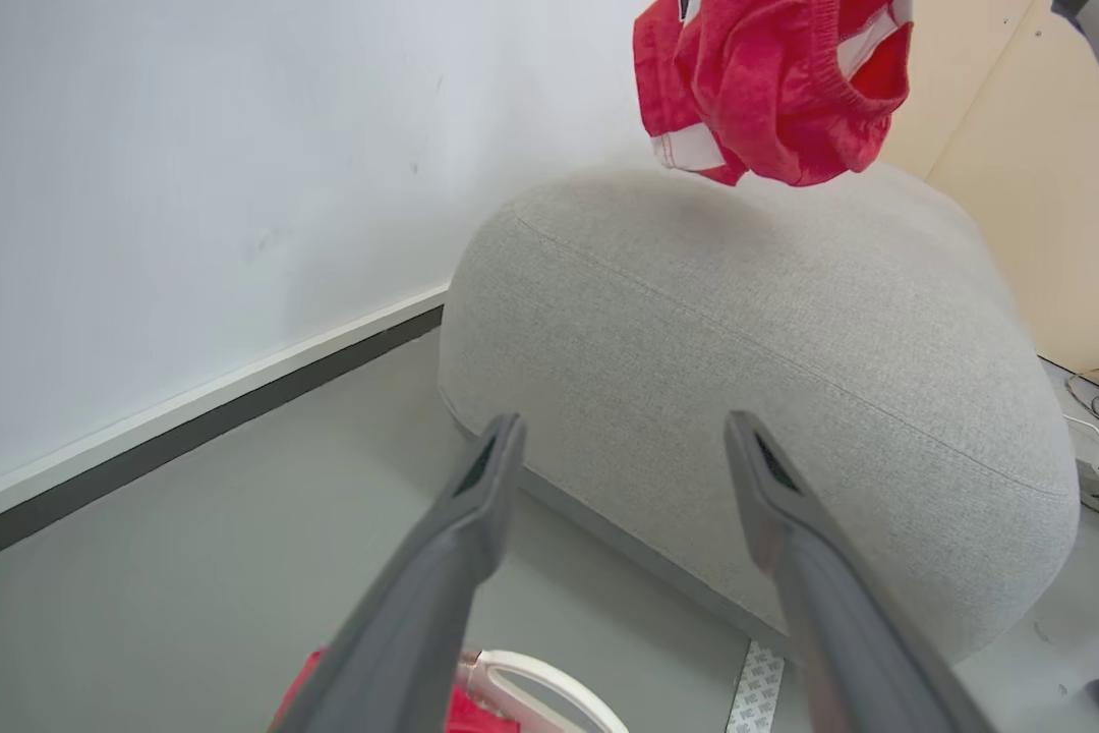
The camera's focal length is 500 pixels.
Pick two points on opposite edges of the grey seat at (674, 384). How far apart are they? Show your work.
True size ≈ 54.6 cm
Endpoints: (439, 358), (1068, 430)
Apparent size = √((1068 - 439)² + (430 - 358)²) = 633 px
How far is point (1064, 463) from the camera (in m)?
0.354
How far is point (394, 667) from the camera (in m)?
0.057
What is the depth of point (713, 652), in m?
0.516
